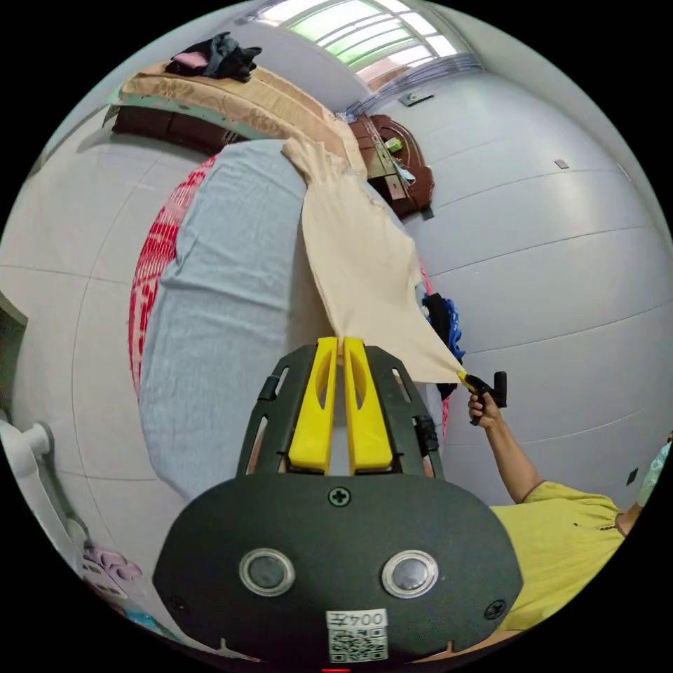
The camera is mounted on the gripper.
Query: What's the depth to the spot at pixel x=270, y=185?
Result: Approximately 0.35 meters.
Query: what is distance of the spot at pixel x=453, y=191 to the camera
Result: Approximately 1.32 meters.
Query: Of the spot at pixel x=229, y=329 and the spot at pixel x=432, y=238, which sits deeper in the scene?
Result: The spot at pixel x=432, y=238.
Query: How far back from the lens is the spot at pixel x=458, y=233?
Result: Approximately 1.32 meters.
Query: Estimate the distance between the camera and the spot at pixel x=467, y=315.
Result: Approximately 1.27 meters.
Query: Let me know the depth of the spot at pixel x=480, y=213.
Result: Approximately 1.18 meters.
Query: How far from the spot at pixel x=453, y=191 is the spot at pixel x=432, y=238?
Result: Approximately 0.57 meters.
